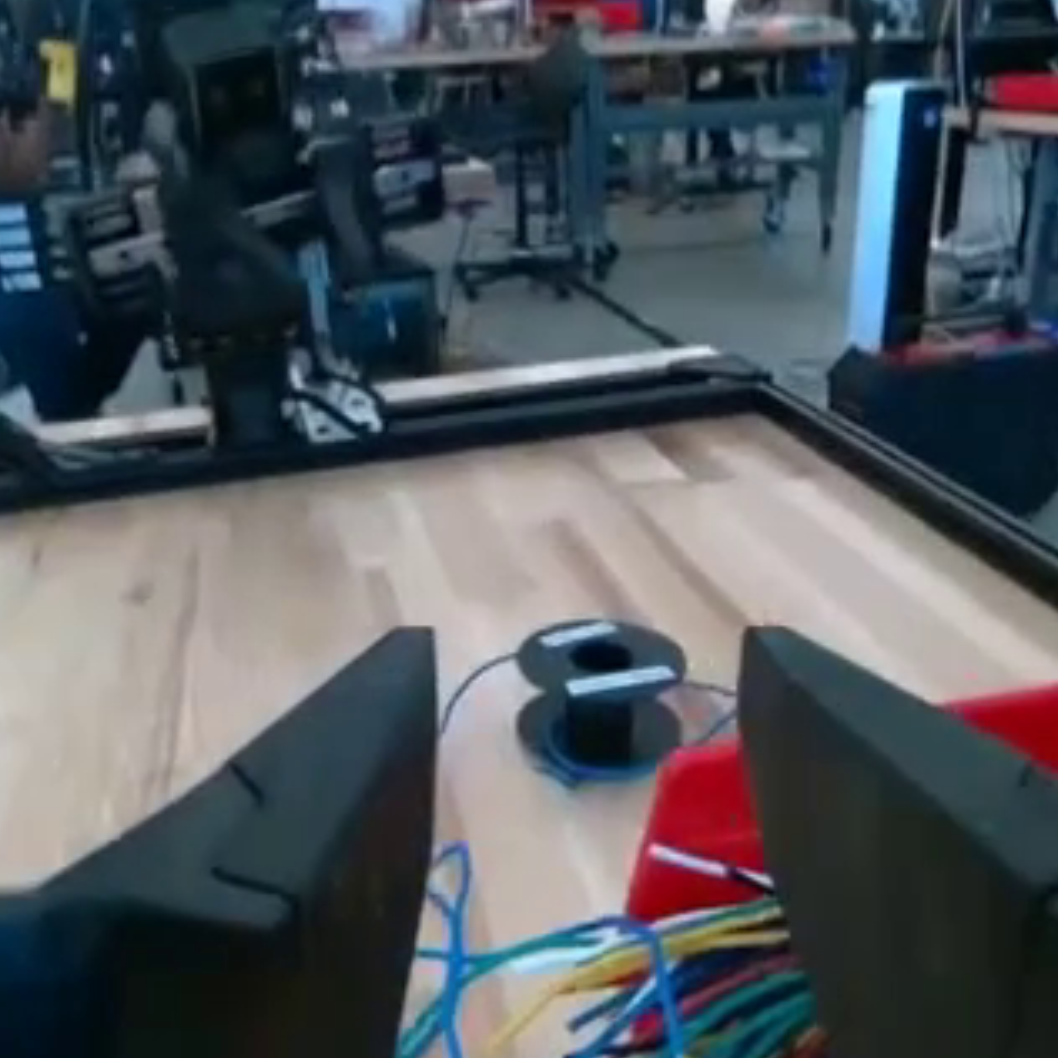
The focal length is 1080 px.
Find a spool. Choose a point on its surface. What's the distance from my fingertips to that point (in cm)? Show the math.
Where the fingertips would meet: pixel (597, 681), depth ≈ 10.9 cm
Spool: pixel (604, 667), depth ≈ 43.9 cm
Ahead = object depth - fingertip depth = 43.9 - 10.9 = 33.0 cm
Right of the fingertips ≈ 3.5 cm
Down from the fingertips ≈ 5.1 cm
Distance = sqrt(ahead^2 + right^2 + down^2) = sqrt(33.0^2 + 3.5^2 + 5.1^2) = 33.6 cm
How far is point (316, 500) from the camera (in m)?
0.645
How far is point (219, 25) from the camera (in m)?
0.489
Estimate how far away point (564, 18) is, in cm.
376.7
